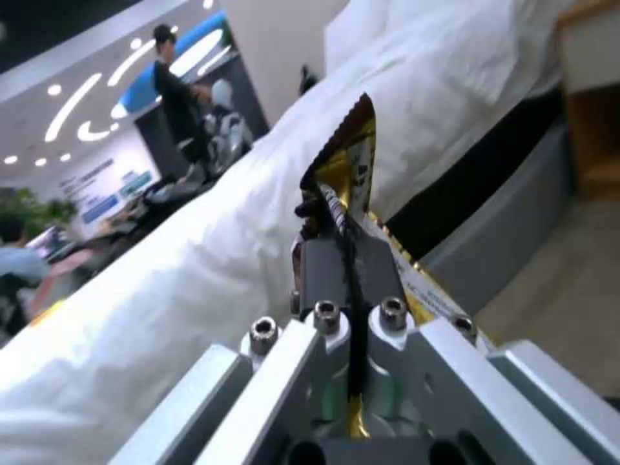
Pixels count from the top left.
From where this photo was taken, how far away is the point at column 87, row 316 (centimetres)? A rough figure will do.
approximately 60 cm
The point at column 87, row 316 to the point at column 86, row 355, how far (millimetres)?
approximately 59 mm
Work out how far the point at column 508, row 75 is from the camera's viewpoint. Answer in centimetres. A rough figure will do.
approximately 75 cm
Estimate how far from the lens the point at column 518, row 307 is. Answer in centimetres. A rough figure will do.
approximately 82 cm
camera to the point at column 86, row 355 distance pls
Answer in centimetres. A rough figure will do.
approximately 57 cm
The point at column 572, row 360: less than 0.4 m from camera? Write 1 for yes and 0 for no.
0
